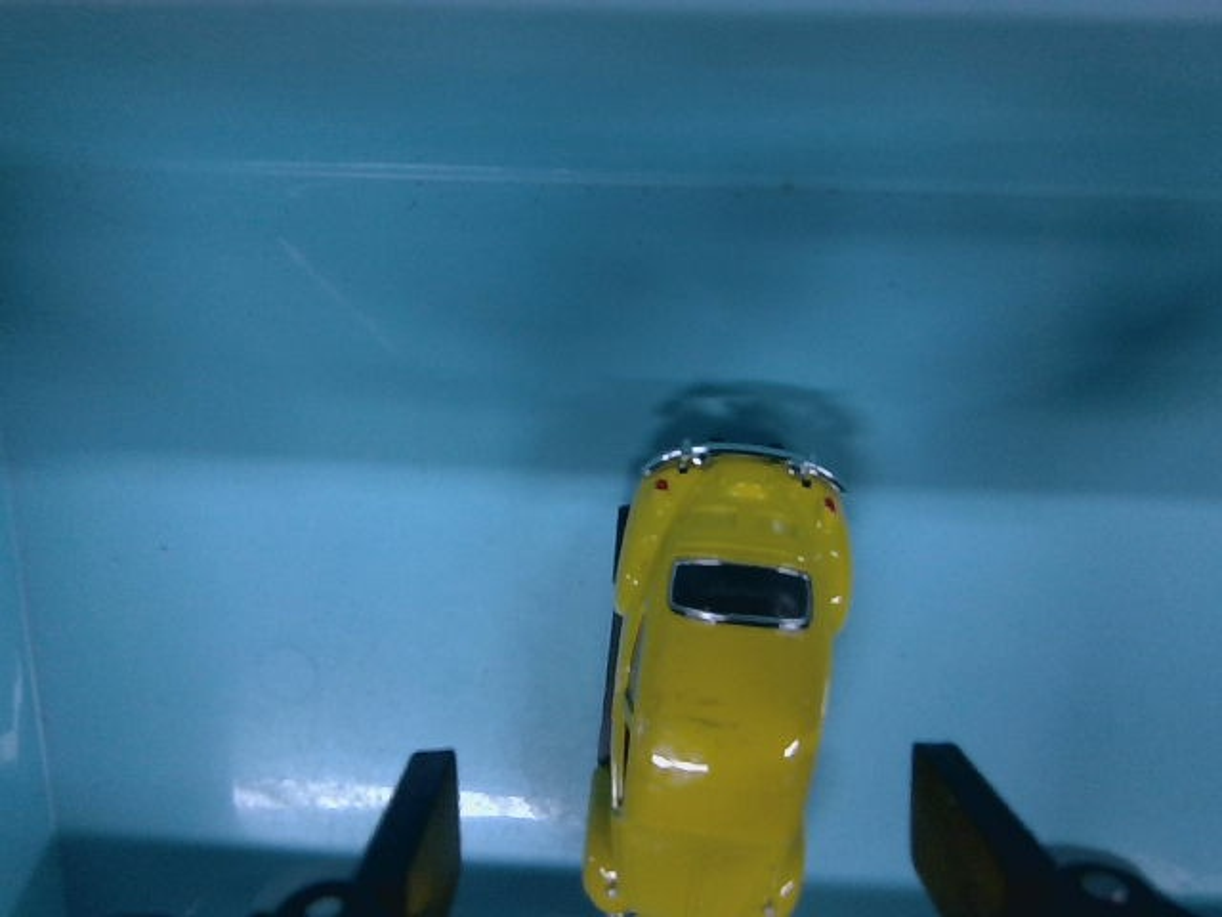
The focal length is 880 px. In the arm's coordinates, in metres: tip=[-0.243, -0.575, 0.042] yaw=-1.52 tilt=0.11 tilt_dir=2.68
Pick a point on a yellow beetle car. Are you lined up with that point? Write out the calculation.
Yellow beetle car: pixel (732, 539)
Where the gripper would land: (681, 766)
Gap right in the picture ≈ 0.010 m
Gap up in the picture ≈ 0.042 m
Picture right, in the arm's axes = (cos(yaw), sin(yaw)) = (cos(-1.52), sin(-1.52)) = (0.051, -0.999)
Picture up, in the arm's axes = (-sin(yaw), cos(yaw)) = (0.999, 0.051)
Move = gap right × picture right + gap up × picture up = 0.010 × (0.051, -0.999) + 0.042 × (0.999, 0.051) = (0.042, -0.008) m
Target = tip + move = (-0.243, -0.575) + (0.042, -0.008) = (-0.201, -0.583) m
Length of the move = √(0.042² + (-0.008)²) = 0.043 m
Lined up (within 0.02 m)? 0.043 ≥ 0.02, so no
